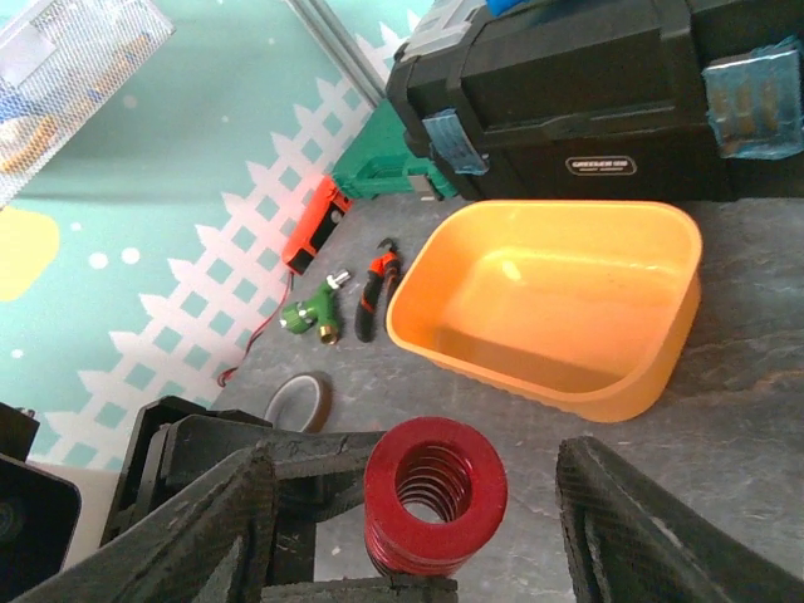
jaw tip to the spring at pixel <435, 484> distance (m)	0.012
